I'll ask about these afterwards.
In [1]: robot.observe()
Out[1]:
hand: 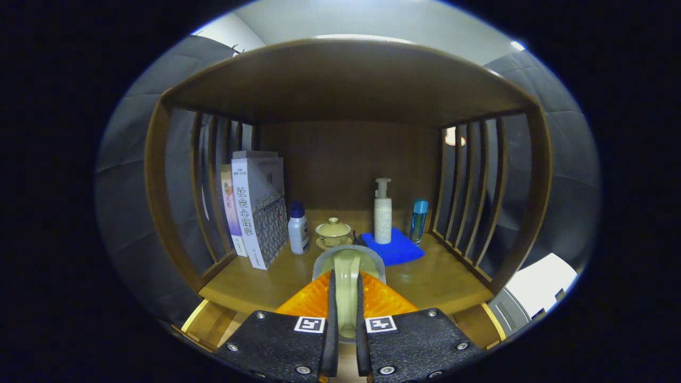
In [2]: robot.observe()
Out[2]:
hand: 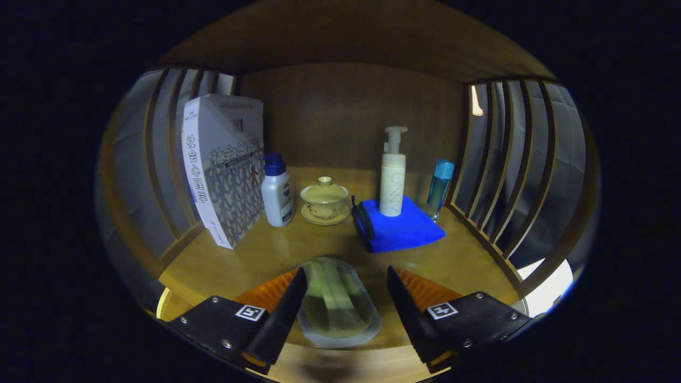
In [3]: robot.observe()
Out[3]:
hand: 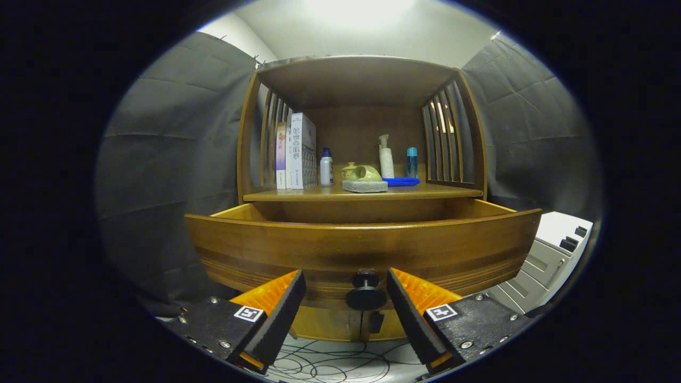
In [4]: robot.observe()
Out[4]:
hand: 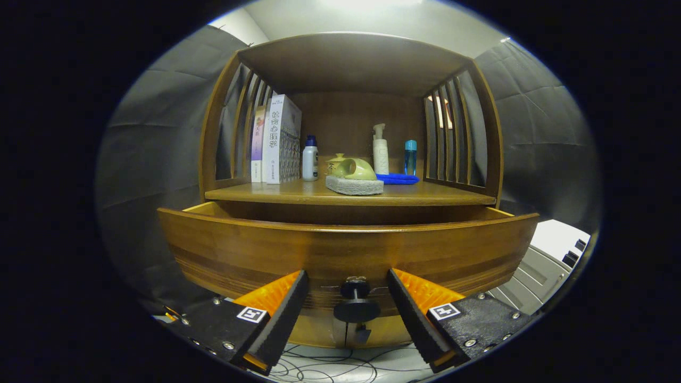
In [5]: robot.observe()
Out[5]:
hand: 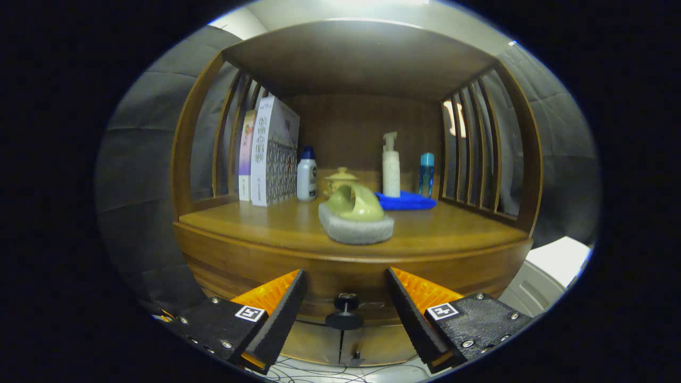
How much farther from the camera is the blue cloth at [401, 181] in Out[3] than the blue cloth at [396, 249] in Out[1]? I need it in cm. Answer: 12.3 cm
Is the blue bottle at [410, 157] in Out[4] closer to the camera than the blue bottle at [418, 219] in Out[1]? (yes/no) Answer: no
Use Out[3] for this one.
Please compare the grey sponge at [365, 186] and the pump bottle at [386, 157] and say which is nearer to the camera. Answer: the grey sponge
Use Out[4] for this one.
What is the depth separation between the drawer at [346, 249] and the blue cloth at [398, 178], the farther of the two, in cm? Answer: around 28.1 cm
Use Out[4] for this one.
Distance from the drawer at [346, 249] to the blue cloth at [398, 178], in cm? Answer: around 32.7 cm
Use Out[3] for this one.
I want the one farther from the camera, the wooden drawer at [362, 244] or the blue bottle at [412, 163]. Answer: the blue bottle
